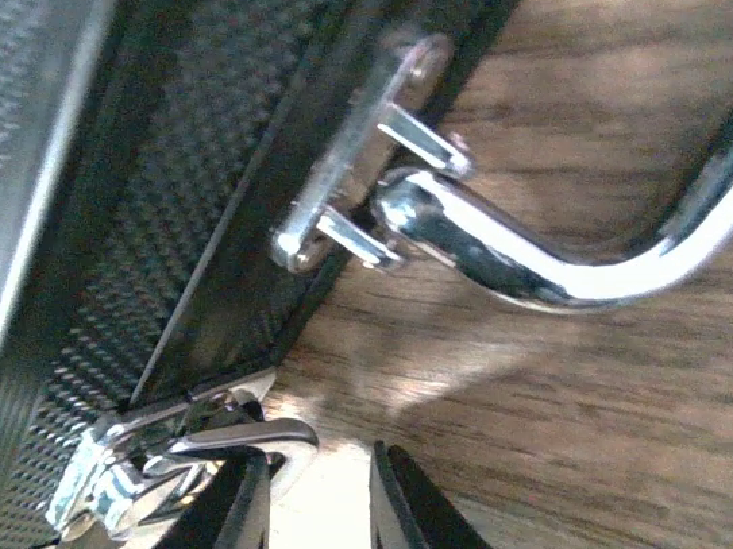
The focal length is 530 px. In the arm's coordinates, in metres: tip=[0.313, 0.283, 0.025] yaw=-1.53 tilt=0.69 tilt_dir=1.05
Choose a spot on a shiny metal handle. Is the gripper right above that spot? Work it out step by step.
Shiny metal handle: pixel (435, 212)
Where the gripper would land: (328, 471)
Gap right in the picture ≈ 0.027 m
Gap up in the picture ≈ 0.046 m
Picture right, in the arm's axes = (cos(yaw), sin(yaw)) = (cos(-1.53), sin(-1.53)) = (0.041, -0.999)
Picture up, in the arm's axes = (-sin(yaw), cos(yaw)) = (0.999, 0.041)
Move = gap right × picture right + gap up × picture up = 0.027 × (0.041, -0.999) + 0.046 × (0.999, 0.041) = (0.047, -0.025) m
Target = tip + move = (0.313, 0.283) + (0.047, -0.025) = (0.360, 0.258) m
Distance to move = √(0.047² + (-0.025)²) = 0.053 m
Lined up (within 0.02 m)? 0.053 ≥ 0.02, so no
